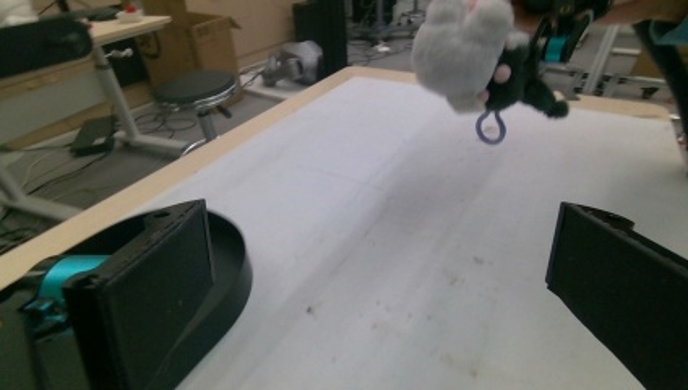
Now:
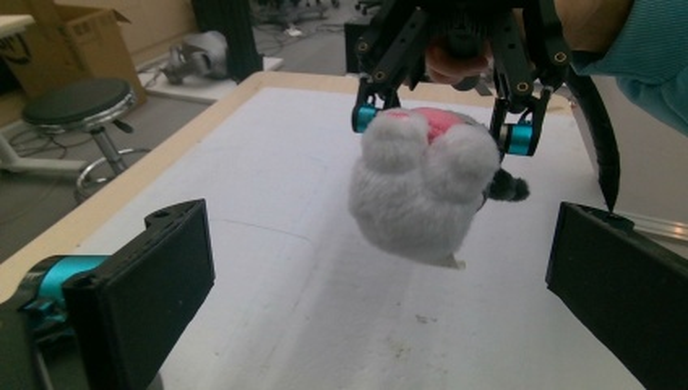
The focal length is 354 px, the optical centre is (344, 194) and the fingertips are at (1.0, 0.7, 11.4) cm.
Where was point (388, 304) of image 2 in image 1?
[449, 245]
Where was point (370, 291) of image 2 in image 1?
[433, 233]
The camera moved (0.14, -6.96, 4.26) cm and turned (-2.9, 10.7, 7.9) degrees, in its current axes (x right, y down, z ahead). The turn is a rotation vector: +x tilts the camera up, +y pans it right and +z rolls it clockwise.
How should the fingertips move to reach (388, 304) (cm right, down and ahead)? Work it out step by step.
Same point in image 1: (449, 245)
Lens distortion: small
With the camera's turn undone = (449, 245) rotated by (2.9, -10.7, -7.9) degrees = (384, 215)
Parallax in y = 215 − 304 = -89 px
Pixels from centre = 215 − 194 = 21 px
Depth = (focal length × move down − pixels from centre × move ahead) / parallax = (354 × (-6.96) − 21 × 4.26) / (-89) = (-2463.84 − 89.46) / (-89) = -2553.3 / (-89) = 28.7 cm
Right of the camera = (x − centre x) × depth / focal length = (388 − 344) × 28.7 / 354 = 3.6 cm
Down from the camera = (y − centre y) × depth / focal length = (304 − 194) × 28.7 / 354 = 8.9 cm
Offset = (right, down, depth) − fingertips = (3.6, 8.9, 28.7) − (1.0, 0.7, 11.4) = (2.6, 8.2, 17.3) cm
Between the fingers? no
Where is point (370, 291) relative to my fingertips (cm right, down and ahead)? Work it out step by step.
Same point in image 1: (433, 233)
Lens distortion: small
With the camera's turn undone = (433, 233) rotated by (2.9, -10.7, -7.9) degrees = (368, 206)
Parallax in y = 206 − 291 = -85 px
Pixels from centre = 206 − 194 = 12 px
Depth = (focal length × move down − pixels from centre × move ahead) / parallax = (354 × (-6.96) − 12 × 4.26) / (-85) = (-2463.84 − 51.12) / (-85) = -2514.96 / (-85) = 29.6 cm
Right of the camera = (x − centre x) × depth / focal length = (370 − 344) × 29.6 / 354 = 2.2 cm
Down from the camera = (y − centre y) × depth / focal length = (291 − 194) × 29.6 / 354 = 8.1 cm
Offset = (right, down, depth) − fingertips = (2.2, 8.1, 29.6) − (1.0, 0.7, 11.4) = (1.2, 7.4, 18.2) cm
Between the fingers? no
